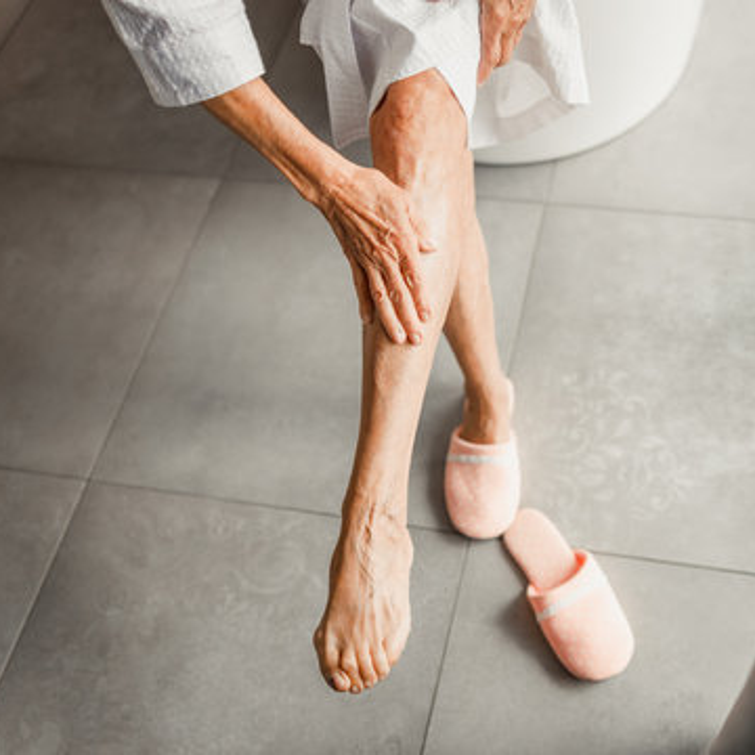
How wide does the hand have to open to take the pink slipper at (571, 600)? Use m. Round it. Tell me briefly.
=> Roughly 0.1 m.
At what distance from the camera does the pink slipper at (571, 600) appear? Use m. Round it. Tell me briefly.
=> Maybe 1.6 m.
